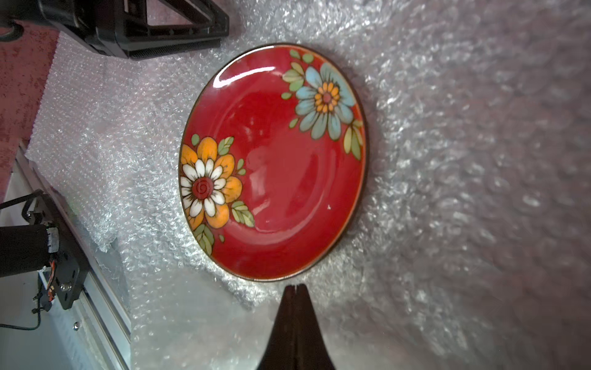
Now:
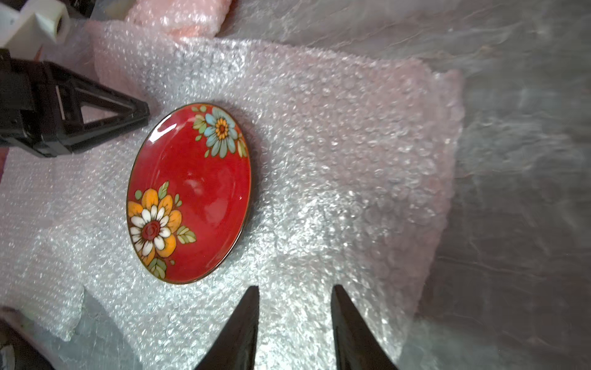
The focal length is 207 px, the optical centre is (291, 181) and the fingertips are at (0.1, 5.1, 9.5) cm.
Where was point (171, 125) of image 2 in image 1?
[254, 65]
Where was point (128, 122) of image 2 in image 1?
[200, 38]
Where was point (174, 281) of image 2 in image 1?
[221, 264]
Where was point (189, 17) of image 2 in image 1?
out of view
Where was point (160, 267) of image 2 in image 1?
[207, 237]
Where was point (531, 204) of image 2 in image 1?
out of view
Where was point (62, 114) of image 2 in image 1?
[124, 4]
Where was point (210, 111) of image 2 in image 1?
[318, 66]
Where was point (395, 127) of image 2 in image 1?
out of view
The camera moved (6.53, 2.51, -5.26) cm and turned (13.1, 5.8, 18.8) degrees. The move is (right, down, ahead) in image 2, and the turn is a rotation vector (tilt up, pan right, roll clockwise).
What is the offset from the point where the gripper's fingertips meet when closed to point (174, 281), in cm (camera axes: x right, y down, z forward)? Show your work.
Same point in image 1: (221, 264)
Lens distortion: small
With the camera's turn undone = (221, 264) rotated by (-13.1, -5.8, -18.8) degrees = (230, 356)
Parallax in y = 356 - 281 = 75 px
Pixels from centre = 356 - 181 = 175 px
Depth = (focal length * move down - pixels from centre * move ahead) / parallax = (207 * 2.51 - 175 * (-5.26)) / 75 = (519.57 - (-920.5)) / 75 = 1440.07 / 75 = 19.2 cm
Right of the camera: about -10.9 cm
Down from the camera: about 8.7 cm
From the fingertips = (right, down, depth) - fingertips = (-10.9, 8.7, 19.2) - (0.1, 5.1, 9.5) = (-11.0, 3.6, 9.7) cm
Between the fingers? no
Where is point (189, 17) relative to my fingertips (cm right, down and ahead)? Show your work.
Same point in image 1: out of view, so can't triangulate
Estimated depth: about 20.6 cm
Right of the camera: about -10.3 cm
Down from the camera: about -15.2 cm
From the fingertips = (right, down, depth) - fingertips = (-10.3, -15.2, 20.6) - (0.1, 5.1, 9.5) = (-10.4, -20.3, 11.1) cm
Between the fingers? no
